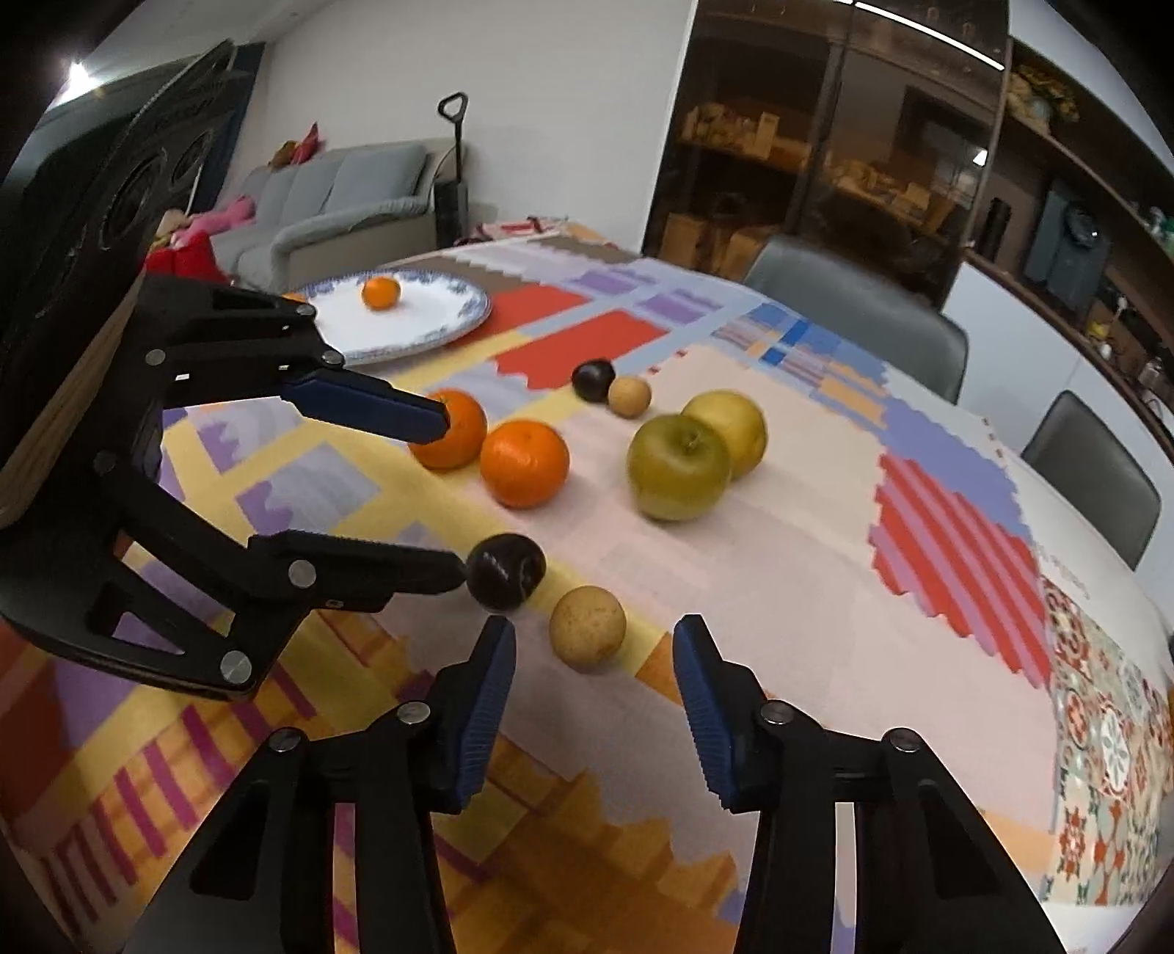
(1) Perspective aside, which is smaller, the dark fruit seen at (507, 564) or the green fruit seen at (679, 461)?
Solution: dark fruit
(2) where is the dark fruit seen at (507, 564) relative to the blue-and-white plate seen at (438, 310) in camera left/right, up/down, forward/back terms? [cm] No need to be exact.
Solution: right 10, down 19 and back 19
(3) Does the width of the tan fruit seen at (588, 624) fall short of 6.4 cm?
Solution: Yep.
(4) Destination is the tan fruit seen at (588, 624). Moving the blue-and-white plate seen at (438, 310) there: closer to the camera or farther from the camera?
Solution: closer
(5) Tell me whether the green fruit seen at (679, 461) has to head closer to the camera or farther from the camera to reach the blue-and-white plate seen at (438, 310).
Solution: farther
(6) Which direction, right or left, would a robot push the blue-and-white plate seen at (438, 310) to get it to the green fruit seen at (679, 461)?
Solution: right
